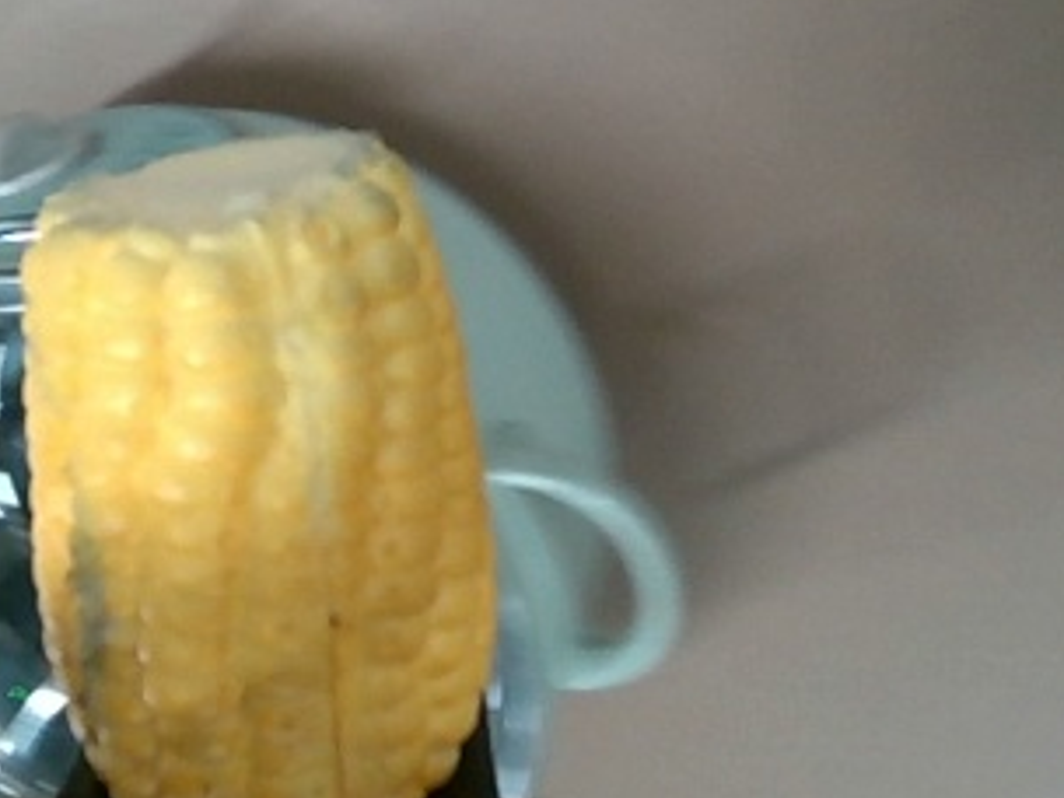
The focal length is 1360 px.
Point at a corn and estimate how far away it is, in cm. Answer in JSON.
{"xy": [264, 547], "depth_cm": 11.5}
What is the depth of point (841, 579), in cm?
45.7
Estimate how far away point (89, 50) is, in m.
0.449
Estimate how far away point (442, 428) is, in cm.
12.2
